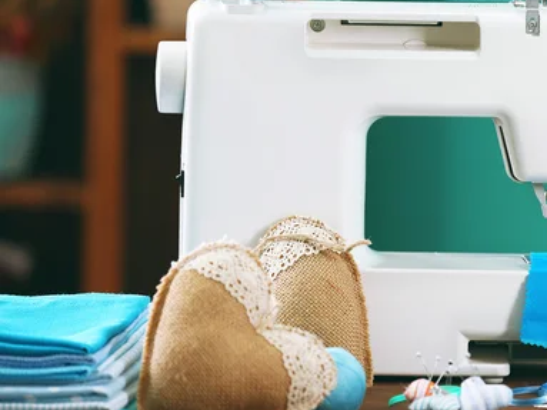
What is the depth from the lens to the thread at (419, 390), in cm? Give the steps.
Edges: (403, 394), (435, 383)
Physical span across the view ~ 2.3 cm
Span in the image = sqrt((435 - 403)**2 + (394 - 383)**2) = 34 px
Focal length ~ 2300 px
Distance = focal length * physical span / span in the image = 2300 * 2.3 / 34 = 155.6 cm
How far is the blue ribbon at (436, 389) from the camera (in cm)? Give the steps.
Edges: (388, 401), (458, 387)
Physical span across the view ~ 5.0 cm
Span in the image = sqrt((458 - 388)**2 + (401 - 387)**2) = 71 px
Distance = focal length * physical span / span in the image = 2300 * 5.0 / 71 = 162.0 cm
